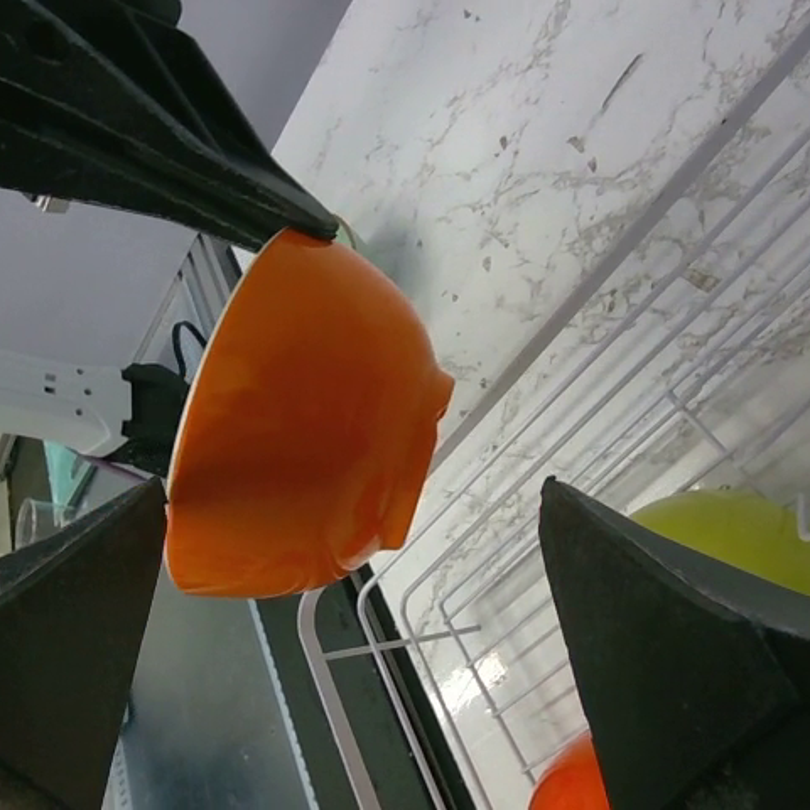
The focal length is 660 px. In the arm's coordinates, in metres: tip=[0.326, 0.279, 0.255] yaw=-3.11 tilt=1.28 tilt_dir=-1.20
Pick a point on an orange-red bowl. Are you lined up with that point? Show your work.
Orange-red bowl: at (304, 424)
Going straight down, the gripper lands at: (741, 537)
Gap right in the picture ≈ -0.008 m
Gap up in the picture ≈ 0.018 m
Picture right, in the arm's axes = (cos(yaw), sin(yaw)) = (cos(-3.11), sin(-3.11)) = (-1.000, -0.032)
Picture up, in the arm's axes = (-sin(yaw), cos(yaw)) = (0.032, -1.000)
Move = gap right × picture right + gap up × picture up = -0.008 × (-1.000, -0.032) + 0.018 × (0.032, -1.000) = (0.009, -0.018) m
Goal = tip + move = (0.326, 0.279) + (0.009, -0.018) = (0.335, 0.261) m
Distance to move = √(0.009² + (-0.018)²) = 0.02012 m
Lined up (within 0.02 m)? 0.02012 ≥ 0.02, so no
